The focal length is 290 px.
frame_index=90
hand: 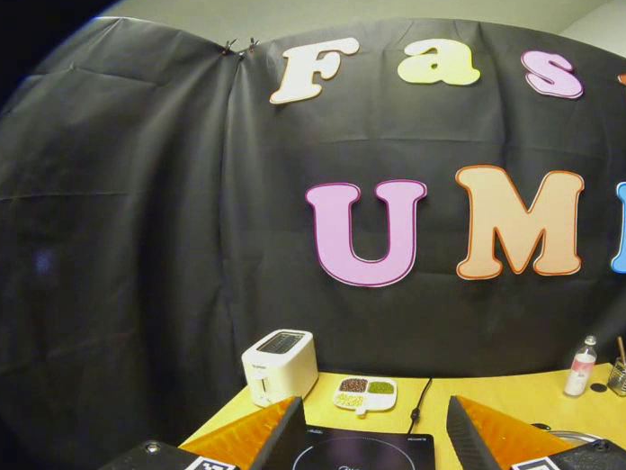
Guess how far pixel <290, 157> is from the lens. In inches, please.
about 30.6 inches
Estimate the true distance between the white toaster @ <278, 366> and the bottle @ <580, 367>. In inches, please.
about 27.4 inches
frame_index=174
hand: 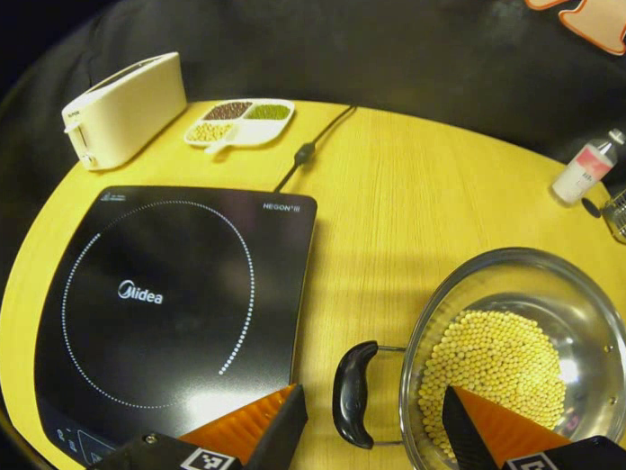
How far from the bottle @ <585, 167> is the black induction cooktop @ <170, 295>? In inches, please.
about 20.9 inches
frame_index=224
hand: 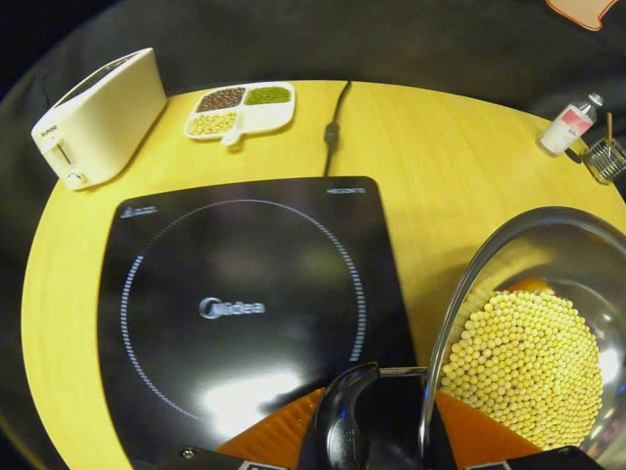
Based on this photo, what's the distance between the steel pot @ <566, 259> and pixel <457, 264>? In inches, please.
about 5.1 inches
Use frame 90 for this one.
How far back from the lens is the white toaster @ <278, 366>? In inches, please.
about 21.6 inches
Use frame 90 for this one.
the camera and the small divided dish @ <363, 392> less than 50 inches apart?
yes
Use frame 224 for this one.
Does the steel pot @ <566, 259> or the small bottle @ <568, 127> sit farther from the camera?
the small bottle
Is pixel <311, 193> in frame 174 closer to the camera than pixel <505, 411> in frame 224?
no
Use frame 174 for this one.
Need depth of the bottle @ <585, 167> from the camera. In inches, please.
about 10.6 inches
